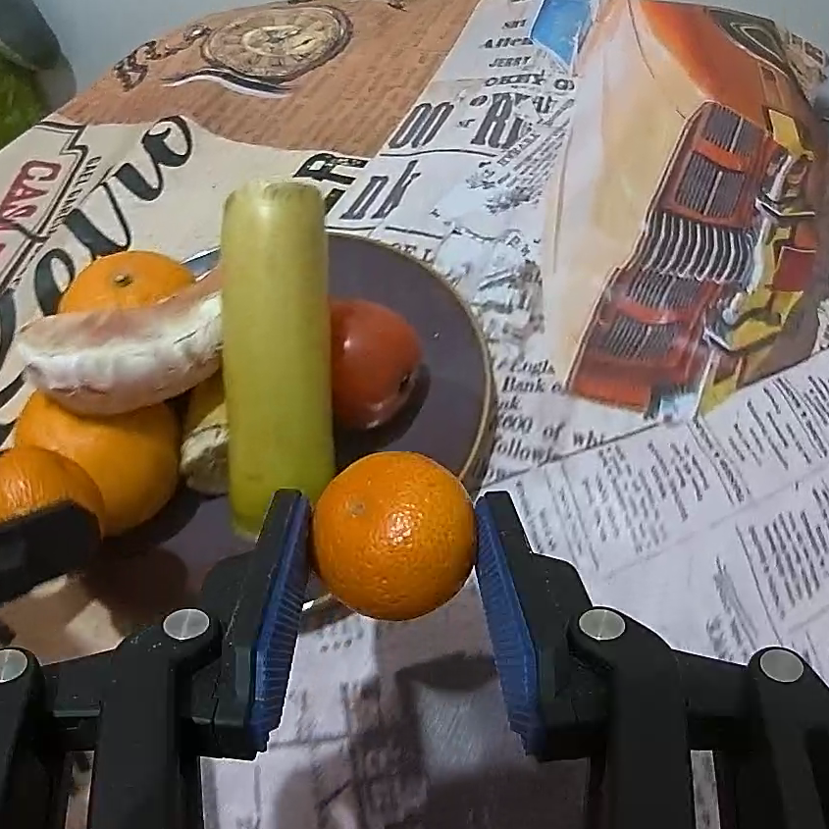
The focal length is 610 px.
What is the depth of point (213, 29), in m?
0.480
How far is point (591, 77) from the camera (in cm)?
36.5
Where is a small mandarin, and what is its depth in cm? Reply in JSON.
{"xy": [37, 490], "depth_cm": 14.0}
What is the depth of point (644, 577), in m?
0.174
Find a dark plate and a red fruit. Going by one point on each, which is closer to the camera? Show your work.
Dark plate: at (454, 342), depth ≈ 23.4 cm
Red fruit: at (371, 352), depth ≈ 20.6 cm
Comparison: 20.6 < 23.4
Closer to the camera: red fruit
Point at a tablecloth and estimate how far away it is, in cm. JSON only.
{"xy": [749, 303], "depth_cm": 23.5}
